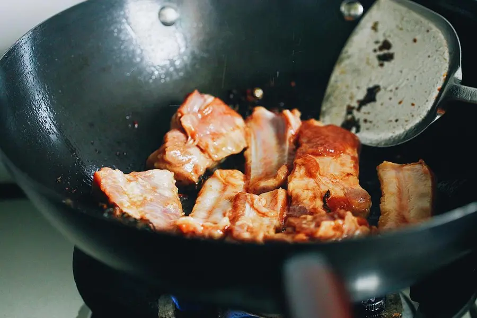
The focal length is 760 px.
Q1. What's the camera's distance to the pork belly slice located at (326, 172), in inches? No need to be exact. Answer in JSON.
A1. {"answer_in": 18}

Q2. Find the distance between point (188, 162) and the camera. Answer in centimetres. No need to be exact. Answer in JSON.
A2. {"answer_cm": 49}

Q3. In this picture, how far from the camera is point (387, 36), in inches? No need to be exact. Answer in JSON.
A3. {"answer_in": 21}

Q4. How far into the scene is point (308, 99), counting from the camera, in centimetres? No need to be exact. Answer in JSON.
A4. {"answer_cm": 55}

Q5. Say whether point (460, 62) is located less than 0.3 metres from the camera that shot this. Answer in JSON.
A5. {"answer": false}

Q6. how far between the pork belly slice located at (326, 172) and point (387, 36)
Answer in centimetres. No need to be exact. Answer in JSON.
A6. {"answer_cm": 12}

